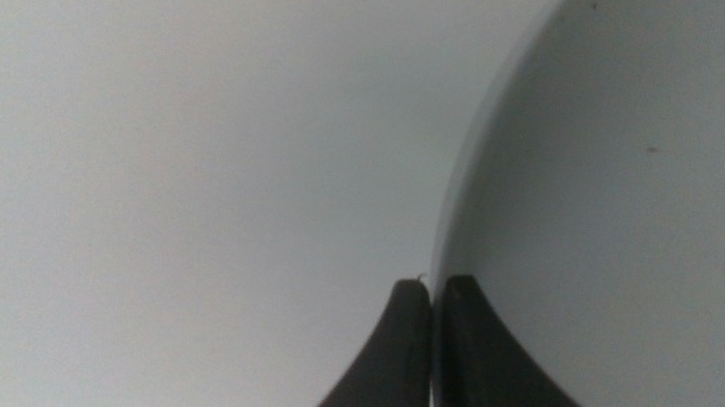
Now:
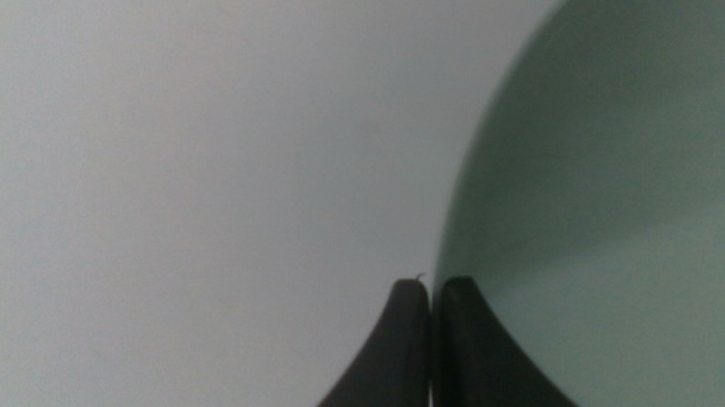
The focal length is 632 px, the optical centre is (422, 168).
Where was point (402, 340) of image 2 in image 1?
on the gripper
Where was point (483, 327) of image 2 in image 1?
on the gripper
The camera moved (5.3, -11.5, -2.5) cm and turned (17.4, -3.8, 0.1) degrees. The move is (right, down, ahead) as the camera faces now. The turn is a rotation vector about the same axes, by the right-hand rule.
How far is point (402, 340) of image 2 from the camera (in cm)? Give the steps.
Same point in image 1: it moves with the camera, so can't triangulate
Estimated depth ≈ 9.1 cm
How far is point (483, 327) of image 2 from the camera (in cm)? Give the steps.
Same point in image 1: it moves with the camera, so can't triangulate
Estimated depth ≈ 9.4 cm
